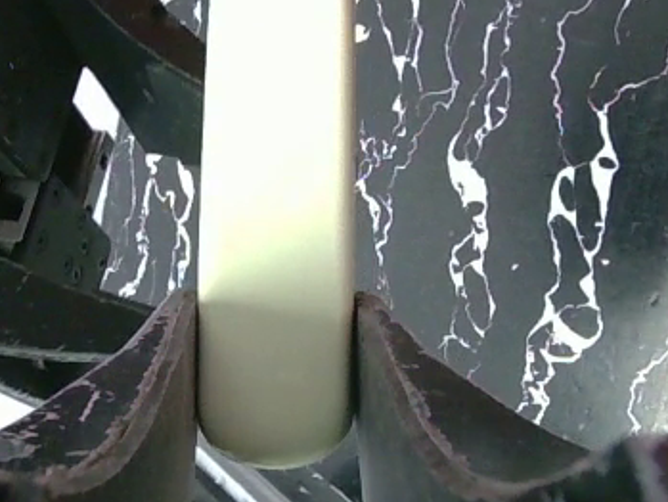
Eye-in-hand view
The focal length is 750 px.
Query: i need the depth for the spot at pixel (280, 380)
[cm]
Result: 12.9 cm.
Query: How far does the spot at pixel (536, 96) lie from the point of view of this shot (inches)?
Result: 12.3 in.
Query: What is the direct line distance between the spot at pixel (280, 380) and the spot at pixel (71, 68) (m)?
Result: 0.125 m.
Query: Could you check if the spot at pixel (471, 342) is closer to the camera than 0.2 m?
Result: Nope.
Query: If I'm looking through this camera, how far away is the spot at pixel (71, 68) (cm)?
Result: 20.7 cm.
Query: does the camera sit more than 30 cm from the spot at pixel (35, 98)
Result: Nope.
